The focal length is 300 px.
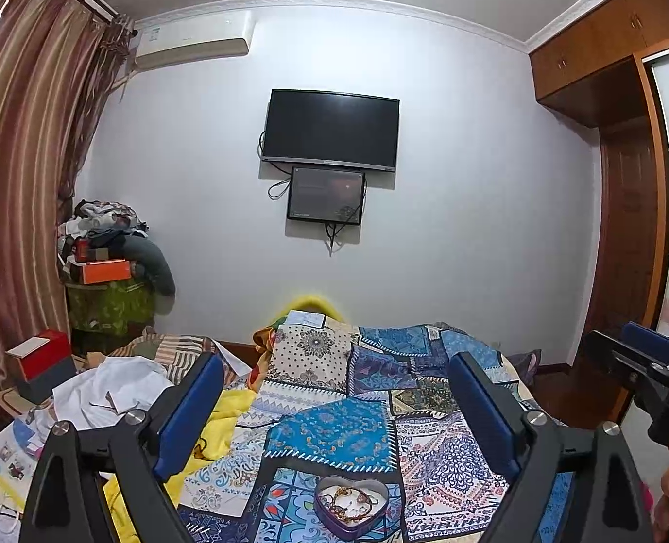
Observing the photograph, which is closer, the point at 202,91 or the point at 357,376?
the point at 357,376

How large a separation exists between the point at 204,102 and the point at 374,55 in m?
1.10

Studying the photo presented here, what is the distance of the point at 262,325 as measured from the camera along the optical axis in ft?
5.70

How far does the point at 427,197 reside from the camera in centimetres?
164.1

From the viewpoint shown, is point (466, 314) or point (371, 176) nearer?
point (371, 176)

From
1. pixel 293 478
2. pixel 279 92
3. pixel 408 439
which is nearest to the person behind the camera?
pixel 293 478

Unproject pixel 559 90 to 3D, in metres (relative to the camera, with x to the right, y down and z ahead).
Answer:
(1.483, -1.200, 1.267)

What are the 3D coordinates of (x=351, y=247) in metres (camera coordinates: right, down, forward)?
(0.093, -0.137, 1.679)

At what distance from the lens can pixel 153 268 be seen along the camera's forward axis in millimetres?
1470

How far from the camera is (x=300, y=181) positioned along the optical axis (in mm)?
1540

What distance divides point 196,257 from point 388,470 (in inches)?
63.49

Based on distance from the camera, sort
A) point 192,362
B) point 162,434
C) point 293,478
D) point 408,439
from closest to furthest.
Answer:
point 162,434 → point 293,478 → point 408,439 → point 192,362

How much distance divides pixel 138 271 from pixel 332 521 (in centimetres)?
157.9

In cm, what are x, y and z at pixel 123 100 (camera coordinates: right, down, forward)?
(-152.4, -123.6, 148.1)

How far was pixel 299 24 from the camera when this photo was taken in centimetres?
144.8

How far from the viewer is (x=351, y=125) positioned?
150.2 cm

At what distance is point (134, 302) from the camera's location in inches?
55.03

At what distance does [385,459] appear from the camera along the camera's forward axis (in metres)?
0.43

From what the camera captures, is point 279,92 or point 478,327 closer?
point 279,92

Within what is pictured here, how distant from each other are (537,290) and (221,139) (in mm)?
2289

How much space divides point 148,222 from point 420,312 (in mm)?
1796

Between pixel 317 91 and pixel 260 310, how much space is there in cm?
132.1

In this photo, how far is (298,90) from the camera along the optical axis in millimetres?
1463
